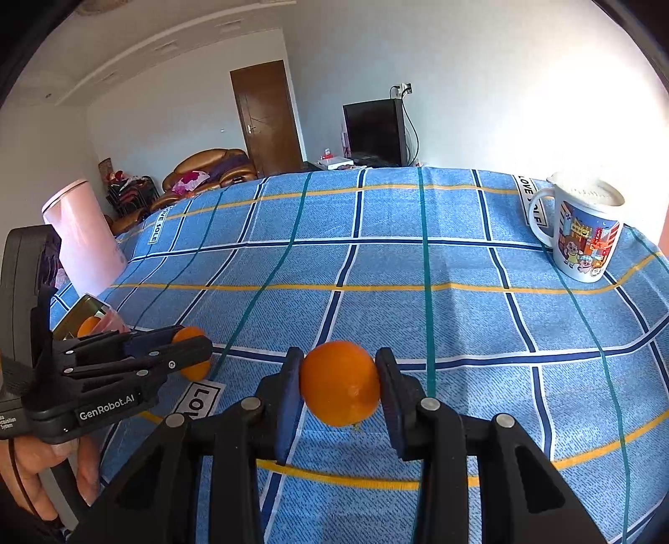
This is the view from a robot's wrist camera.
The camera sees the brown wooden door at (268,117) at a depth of 345.6 cm.
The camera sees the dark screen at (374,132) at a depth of 148.1 cm.
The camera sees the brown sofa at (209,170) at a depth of 300.6 cm.
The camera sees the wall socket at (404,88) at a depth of 120.2 cm.
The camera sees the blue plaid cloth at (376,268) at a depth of 24.6 cm.
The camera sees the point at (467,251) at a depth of 24.8 cm.
